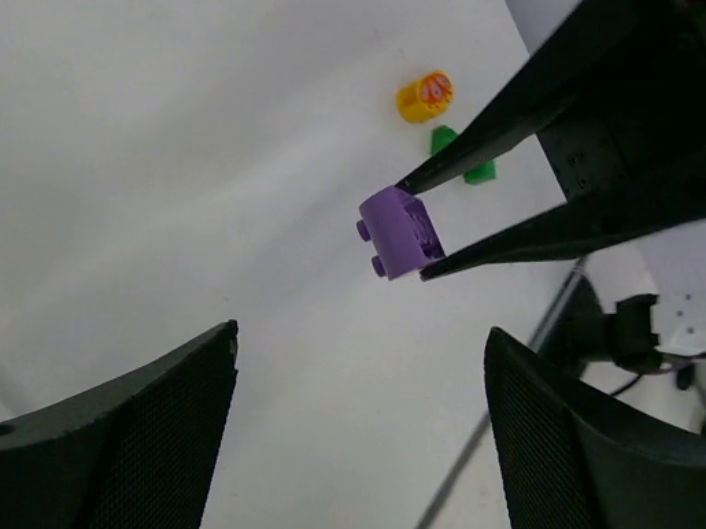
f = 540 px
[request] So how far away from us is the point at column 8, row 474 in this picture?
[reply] Roughly 6.2 cm from the viewpoint.
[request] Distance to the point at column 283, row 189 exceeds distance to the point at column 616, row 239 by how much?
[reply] I'd say 27.4 cm.
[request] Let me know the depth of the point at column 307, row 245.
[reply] That's 46.3 cm.
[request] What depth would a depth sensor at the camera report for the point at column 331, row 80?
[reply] Around 50.9 cm.
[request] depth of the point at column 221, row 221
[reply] Depth: 41.5 cm.
